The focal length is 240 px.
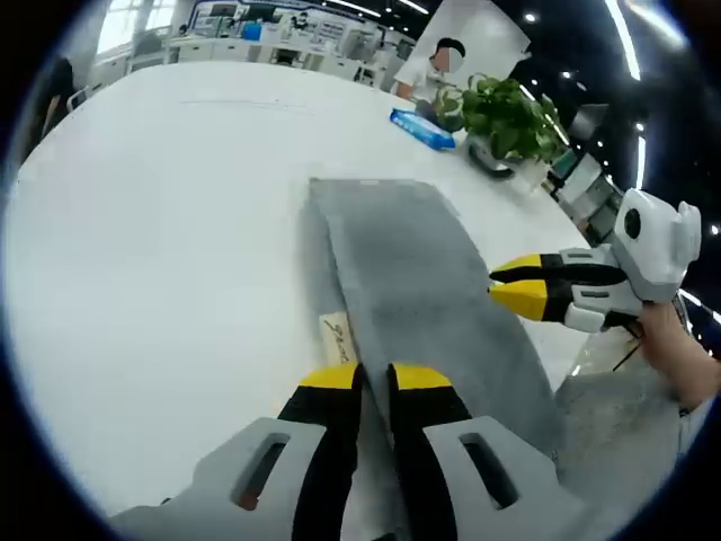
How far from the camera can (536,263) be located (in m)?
0.16

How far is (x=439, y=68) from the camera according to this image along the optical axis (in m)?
1.35

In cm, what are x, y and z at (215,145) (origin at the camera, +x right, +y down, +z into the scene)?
(-18.3, -13.8, 21.5)

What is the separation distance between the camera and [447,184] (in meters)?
0.39

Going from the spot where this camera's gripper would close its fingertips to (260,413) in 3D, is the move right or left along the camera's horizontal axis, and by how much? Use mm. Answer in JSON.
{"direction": "left", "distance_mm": 56}

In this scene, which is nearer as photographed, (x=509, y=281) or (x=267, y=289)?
(x=267, y=289)

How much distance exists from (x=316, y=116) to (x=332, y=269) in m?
0.34

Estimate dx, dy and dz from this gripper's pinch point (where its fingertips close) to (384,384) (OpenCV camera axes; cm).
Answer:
(1.1, 1.8, -0.2)

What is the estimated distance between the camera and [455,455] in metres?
0.04

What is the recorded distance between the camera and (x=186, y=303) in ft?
0.38

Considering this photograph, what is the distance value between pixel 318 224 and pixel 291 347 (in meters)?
0.11

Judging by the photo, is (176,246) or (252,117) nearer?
(176,246)

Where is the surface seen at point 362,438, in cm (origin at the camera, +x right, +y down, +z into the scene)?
(-0.4, 9.8, 10.7)

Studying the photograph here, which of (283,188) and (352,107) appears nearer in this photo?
(283,188)

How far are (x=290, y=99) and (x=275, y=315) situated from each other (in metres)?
0.47

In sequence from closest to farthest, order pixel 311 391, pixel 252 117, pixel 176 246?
1. pixel 311 391
2. pixel 176 246
3. pixel 252 117

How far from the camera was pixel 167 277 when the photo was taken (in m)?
0.12

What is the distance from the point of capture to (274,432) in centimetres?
5.2

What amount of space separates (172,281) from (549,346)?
0.40 metres

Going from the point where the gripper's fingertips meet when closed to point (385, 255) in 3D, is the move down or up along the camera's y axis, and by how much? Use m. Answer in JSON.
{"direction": "up", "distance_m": 0.056}

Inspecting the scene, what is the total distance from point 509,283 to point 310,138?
30.9cm

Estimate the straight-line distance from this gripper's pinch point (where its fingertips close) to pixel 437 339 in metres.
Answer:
0.06

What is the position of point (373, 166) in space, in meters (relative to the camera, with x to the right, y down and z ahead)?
(0.005, -0.135, 0.317)

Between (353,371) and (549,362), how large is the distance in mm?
272

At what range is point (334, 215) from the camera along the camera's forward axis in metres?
0.20

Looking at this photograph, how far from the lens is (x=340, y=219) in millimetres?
200

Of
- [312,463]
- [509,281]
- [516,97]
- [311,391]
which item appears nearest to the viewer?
[312,463]
